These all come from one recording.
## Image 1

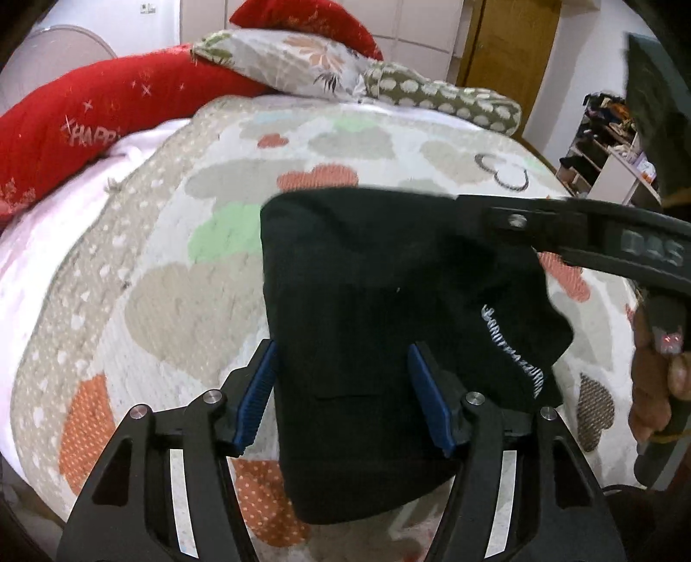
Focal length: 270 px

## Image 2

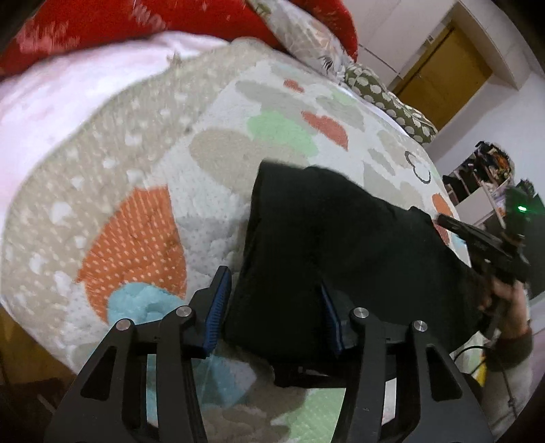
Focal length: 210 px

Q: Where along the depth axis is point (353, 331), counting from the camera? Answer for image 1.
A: Depth: 11.9 centimeters.
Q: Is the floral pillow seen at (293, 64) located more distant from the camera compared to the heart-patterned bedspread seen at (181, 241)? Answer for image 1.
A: yep
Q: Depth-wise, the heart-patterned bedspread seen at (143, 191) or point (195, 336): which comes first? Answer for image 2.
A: Pretty sure it's point (195, 336).
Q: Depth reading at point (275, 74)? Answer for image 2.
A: I'd say 34.9 centimeters.
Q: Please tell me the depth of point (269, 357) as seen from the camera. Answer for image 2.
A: Point (269, 357) sits about 9.5 centimeters away.
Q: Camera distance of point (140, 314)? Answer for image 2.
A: Its depth is about 9.4 centimeters.
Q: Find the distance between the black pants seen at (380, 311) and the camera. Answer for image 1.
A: Maybe 13.1 centimeters.
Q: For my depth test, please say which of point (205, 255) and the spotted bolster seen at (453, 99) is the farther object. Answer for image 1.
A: The spotted bolster seen at (453, 99) is the more distant one.
